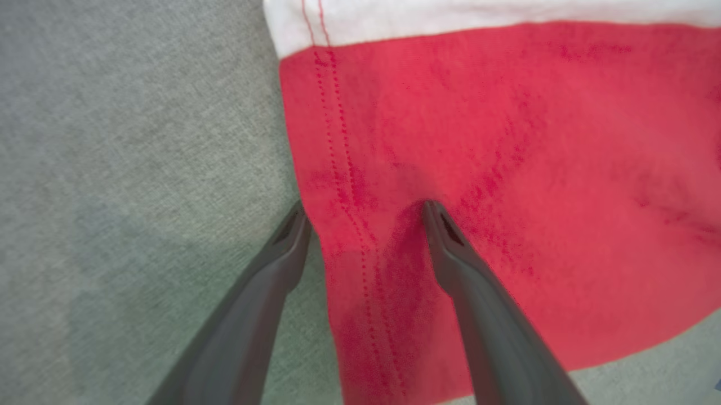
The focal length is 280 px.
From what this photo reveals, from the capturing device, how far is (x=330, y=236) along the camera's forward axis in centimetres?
10.1

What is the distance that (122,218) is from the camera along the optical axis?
0.085 m

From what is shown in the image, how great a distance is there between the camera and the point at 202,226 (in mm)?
90

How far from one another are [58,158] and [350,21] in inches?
4.18

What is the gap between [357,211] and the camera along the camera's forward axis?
0.343ft

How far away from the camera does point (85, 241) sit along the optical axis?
0.272 feet

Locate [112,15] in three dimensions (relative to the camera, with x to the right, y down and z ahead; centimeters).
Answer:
(-8.0, -5.8, 8.4)

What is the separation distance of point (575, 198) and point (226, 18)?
0.156m

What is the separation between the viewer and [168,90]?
87mm

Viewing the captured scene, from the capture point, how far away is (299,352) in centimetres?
9.8

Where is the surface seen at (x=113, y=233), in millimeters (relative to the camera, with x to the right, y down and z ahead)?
(-78, 12, 84)

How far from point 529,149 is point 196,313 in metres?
0.141

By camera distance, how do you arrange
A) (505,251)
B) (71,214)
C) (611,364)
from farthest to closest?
1. (611,364)
2. (505,251)
3. (71,214)

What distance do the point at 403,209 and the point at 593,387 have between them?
146 millimetres

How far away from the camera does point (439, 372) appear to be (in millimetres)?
107

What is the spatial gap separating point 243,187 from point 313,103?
38 millimetres

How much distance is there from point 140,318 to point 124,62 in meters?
0.083

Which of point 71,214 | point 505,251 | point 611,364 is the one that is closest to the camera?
point 71,214

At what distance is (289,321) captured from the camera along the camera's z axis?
0.097 meters

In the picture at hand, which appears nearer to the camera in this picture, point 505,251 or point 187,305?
point 187,305

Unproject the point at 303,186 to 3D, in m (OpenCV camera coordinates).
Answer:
(-0.020, -0.003, 0.098)

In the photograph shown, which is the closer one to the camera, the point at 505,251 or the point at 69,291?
the point at 69,291

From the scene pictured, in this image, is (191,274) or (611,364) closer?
(191,274)
